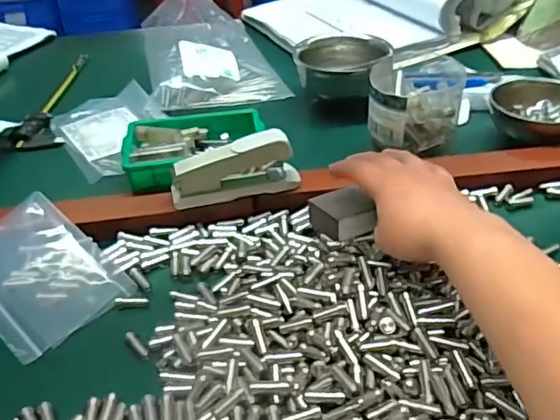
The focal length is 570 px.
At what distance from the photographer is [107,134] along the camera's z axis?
2.391ft

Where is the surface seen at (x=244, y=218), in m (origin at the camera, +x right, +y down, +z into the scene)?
(-0.035, 0.009, 0.561)

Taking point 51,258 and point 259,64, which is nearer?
point 51,258

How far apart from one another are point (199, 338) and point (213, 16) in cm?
62.0

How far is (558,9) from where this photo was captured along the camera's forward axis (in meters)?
0.850

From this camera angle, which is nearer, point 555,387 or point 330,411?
point 555,387

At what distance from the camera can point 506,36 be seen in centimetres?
94.5

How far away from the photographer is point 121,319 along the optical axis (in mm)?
486

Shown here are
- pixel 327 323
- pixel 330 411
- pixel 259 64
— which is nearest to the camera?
pixel 330 411

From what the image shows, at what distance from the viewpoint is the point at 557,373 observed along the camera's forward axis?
10.61 inches

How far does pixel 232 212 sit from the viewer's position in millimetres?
560

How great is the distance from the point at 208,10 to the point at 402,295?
2.073ft

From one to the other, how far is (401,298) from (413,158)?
0.122 meters

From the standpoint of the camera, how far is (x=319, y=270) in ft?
1.495

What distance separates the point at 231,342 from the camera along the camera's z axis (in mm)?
426

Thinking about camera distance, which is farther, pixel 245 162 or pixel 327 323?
pixel 245 162

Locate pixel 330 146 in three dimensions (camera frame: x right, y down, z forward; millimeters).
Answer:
(66, -83, 749)

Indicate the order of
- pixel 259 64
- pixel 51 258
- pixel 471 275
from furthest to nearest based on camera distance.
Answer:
pixel 259 64 → pixel 51 258 → pixel 471 275

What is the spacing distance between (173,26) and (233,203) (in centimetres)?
42.3

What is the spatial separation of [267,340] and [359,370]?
77 mm

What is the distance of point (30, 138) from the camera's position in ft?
2.361

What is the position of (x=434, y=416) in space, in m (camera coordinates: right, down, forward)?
(0.099, 0.133, 0.362)

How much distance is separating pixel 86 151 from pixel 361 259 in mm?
391
